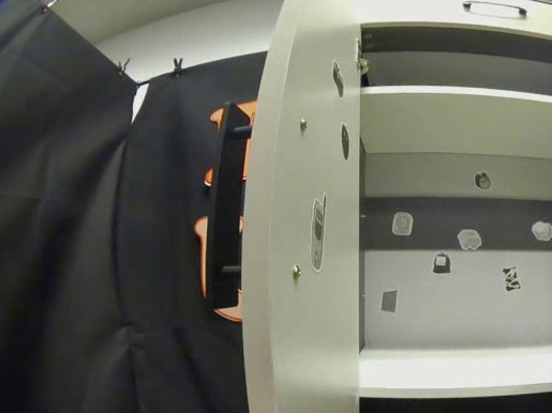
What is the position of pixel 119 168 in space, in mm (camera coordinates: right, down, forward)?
(-529, -170, 1074)

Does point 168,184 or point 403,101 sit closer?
point 403,101

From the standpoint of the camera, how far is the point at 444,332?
2.016ft

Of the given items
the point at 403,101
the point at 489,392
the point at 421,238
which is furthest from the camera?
the point at 421,238

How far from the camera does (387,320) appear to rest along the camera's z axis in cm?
67.3

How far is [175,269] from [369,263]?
0.585 m

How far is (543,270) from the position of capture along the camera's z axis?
56.0cm

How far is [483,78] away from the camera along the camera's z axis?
25.94 inches

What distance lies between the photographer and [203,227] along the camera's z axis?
1.013 metres

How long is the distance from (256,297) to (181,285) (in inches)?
34.93

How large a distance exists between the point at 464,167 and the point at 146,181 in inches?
36.87

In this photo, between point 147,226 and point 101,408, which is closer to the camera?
point 101,408

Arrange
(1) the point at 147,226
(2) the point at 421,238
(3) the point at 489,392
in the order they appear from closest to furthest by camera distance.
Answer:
(3) the point at 489,392, (2) the point at 421,238, (1) the point at 147,226

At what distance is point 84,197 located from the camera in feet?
3.015

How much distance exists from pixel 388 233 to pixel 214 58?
1.064 metres

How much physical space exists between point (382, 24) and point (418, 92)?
201 millimetres

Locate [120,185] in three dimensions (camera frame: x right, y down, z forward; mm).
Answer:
(-520, -105, 1069)

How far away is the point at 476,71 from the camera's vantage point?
0.640 meters

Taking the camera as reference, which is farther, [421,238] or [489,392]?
[421,238]

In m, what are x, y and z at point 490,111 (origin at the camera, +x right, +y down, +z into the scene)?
(0.360, -0.218, 0.513)

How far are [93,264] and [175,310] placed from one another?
0.971 ft

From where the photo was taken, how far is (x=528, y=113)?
48.6cm

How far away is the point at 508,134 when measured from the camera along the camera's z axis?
57.7 centimetres
